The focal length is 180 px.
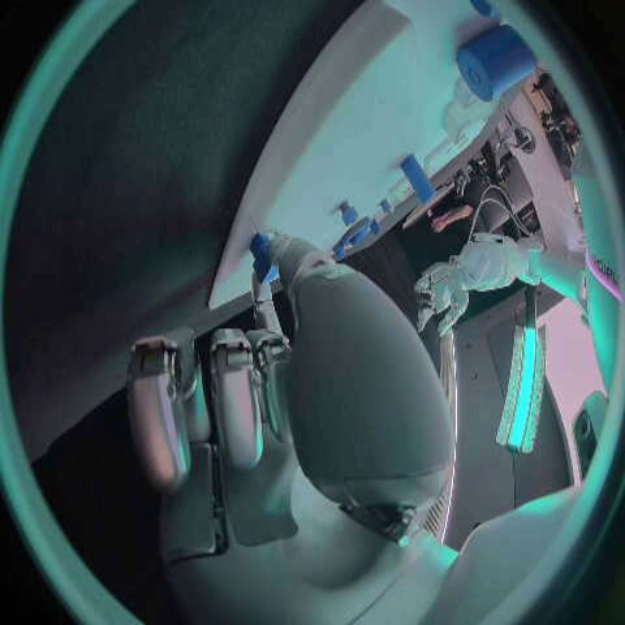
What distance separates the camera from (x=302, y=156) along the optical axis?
66mm

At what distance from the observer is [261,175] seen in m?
0.079

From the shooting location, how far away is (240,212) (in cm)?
9.5

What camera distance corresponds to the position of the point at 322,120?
54mm

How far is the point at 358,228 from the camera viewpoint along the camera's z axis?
0.863 feet

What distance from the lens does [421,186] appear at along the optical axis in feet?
0.393
